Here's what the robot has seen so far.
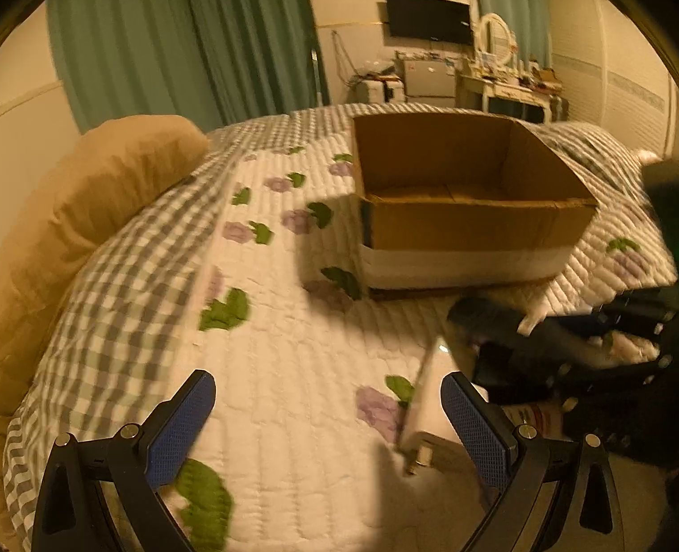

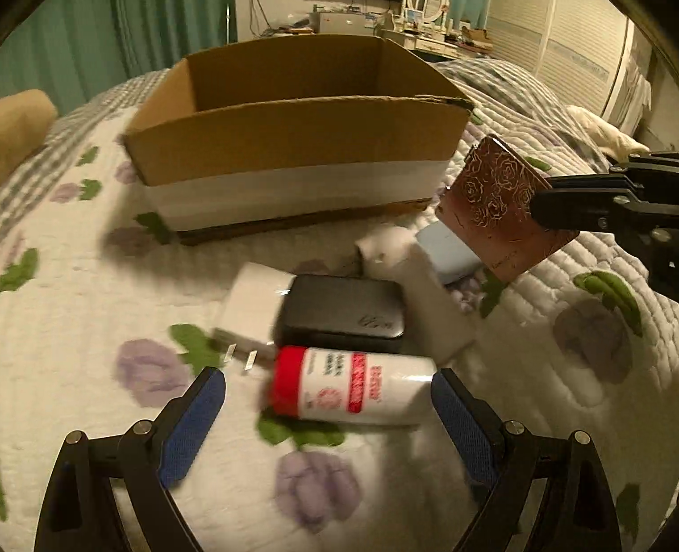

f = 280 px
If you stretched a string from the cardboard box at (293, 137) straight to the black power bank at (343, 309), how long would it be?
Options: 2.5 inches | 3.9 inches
3.9 inches

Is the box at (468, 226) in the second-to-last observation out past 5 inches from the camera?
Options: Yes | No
Yes

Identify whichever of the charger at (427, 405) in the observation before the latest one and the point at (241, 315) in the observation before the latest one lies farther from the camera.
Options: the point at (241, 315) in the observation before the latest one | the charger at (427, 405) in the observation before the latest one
the point at (241, 315) in the observation before the latest one

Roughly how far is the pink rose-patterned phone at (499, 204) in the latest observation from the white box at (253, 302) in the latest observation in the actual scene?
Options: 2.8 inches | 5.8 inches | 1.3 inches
5.8 inches

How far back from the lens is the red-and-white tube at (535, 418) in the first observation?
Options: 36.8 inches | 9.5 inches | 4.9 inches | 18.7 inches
4.9 inches

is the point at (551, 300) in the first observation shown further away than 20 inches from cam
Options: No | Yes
No

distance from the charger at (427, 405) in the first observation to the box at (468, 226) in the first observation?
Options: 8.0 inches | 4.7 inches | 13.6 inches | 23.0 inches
4.7 inches

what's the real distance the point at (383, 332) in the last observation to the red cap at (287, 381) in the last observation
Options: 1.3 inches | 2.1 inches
2.1 inches

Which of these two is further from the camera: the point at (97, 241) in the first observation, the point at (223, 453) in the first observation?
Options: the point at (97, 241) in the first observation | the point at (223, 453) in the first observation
the point at (97, 241) in the first observation

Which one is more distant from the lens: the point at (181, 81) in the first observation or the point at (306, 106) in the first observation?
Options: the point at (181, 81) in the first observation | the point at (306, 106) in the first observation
the point at (306, 106) in the first observation

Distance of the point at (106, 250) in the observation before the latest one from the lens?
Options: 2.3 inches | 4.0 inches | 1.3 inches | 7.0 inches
7.0 inches

